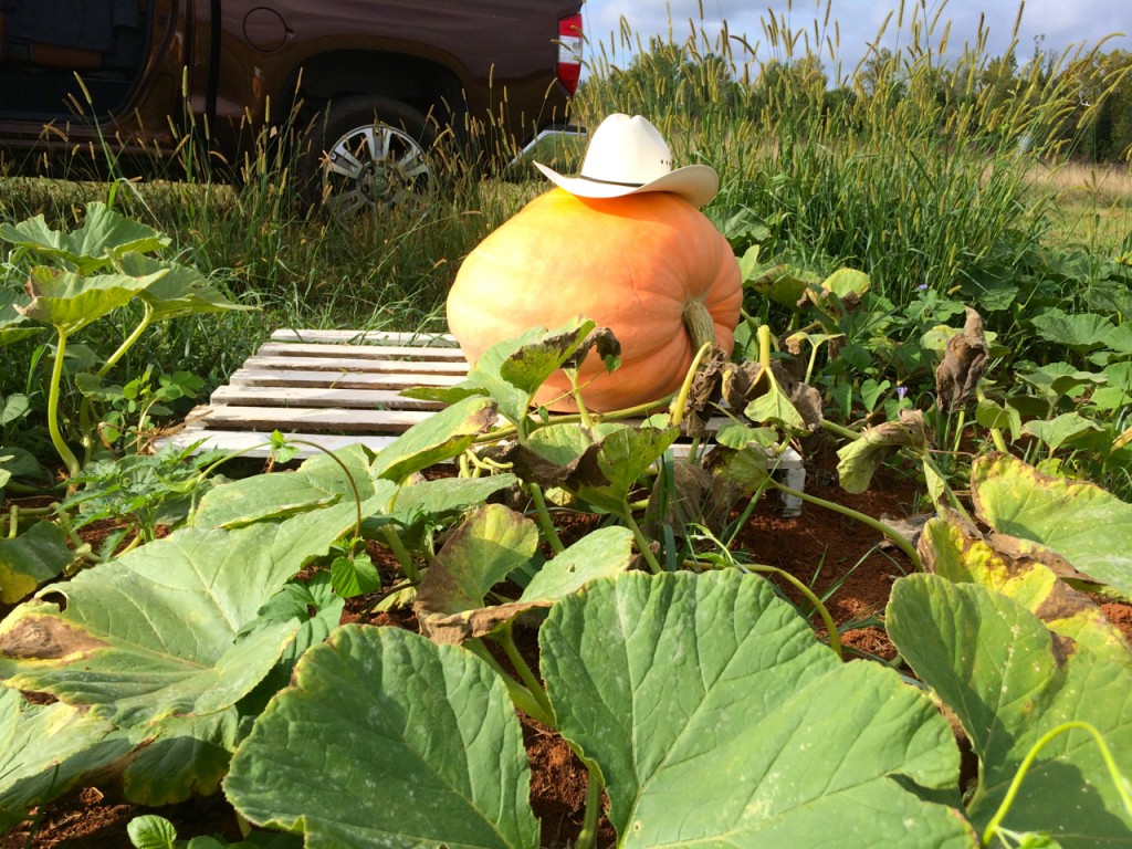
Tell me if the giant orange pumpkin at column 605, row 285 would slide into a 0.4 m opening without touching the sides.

no

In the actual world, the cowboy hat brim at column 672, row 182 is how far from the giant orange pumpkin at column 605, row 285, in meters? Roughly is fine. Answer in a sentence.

Measured point to point, the cowboy hat brim at column 672, row 182 and the giant orange pumpkin at column 605, row 285 are 0.3 m apart.

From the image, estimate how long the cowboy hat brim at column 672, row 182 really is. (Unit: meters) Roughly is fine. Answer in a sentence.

The longest measurement of the cowboy hat brim at column 672, row 182 is around 0.4 m.

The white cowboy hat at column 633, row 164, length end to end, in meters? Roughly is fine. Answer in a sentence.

The longest side of the white cowboy hat at column 633, row 164 is approximately 0.4 m.

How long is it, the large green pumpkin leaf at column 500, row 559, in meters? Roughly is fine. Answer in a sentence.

Along its longest axis, the large green pumpkin leaf at column 500, row 559 measures 0.3 m.

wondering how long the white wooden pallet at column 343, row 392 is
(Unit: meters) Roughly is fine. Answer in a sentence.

The span of the white wooden pallet at column 343, row 392 along its longest direction is 1.3 m.

